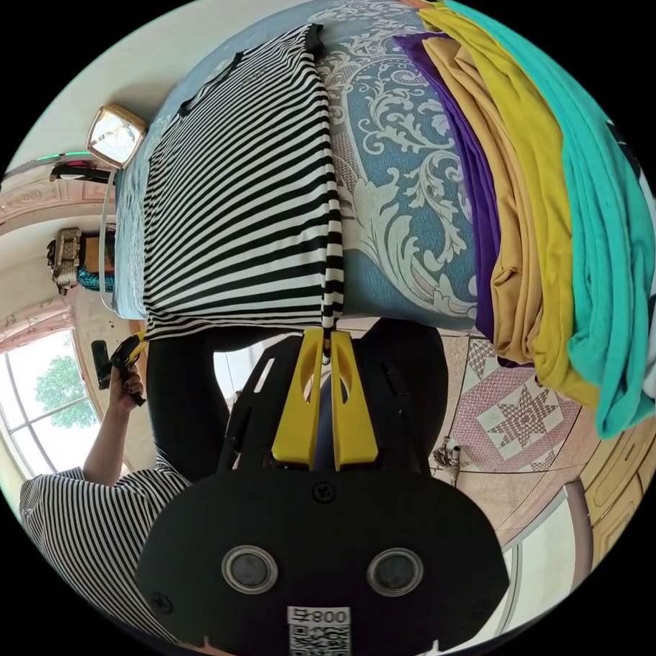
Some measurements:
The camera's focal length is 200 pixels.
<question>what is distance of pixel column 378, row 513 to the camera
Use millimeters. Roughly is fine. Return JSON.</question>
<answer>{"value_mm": 37}</answer>
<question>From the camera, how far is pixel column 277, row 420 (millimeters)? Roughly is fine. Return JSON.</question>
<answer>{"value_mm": 67}</answer>
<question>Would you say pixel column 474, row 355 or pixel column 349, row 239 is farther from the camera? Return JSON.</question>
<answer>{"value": "pixel column 474, row 355"}</answer>
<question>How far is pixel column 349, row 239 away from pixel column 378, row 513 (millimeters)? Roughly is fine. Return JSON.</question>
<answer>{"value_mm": 171}</answer>
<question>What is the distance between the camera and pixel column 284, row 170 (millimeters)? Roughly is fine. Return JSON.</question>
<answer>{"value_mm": 169}</answer>
